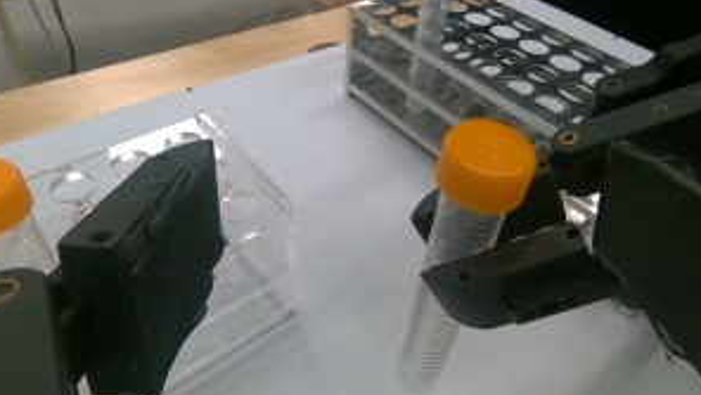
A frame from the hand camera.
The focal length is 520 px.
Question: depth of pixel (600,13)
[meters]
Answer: Roughly 1.120 m.

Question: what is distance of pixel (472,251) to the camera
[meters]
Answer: Close to 0.127 m.

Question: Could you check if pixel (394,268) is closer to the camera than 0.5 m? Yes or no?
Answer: Yes.

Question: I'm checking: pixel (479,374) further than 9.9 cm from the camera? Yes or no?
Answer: Yes.

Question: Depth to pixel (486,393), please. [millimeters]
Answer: 230 mm.

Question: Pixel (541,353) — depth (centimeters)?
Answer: Estimated at 24.5 cm.

